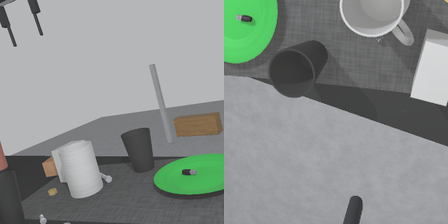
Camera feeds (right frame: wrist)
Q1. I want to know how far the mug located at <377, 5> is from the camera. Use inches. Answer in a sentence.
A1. The mug located at <377, 5> appears at a camera distance of 19.2 in.

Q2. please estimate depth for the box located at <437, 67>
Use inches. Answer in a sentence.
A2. From the lens, the box located at <437, 67> is about 16.3 in away.

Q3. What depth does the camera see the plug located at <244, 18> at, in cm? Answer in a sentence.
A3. Looking through the camera, the plug located at <244, 18> is about 54.4 cm away.

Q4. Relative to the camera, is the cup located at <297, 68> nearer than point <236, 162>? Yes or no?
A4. yes

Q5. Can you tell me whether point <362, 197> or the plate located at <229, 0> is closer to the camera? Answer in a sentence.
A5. Checking point <362, 197> against the plate located at <229, 0>, the one with less depth is the plate located at <229, 0>.

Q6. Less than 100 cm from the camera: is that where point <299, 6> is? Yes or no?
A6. yes

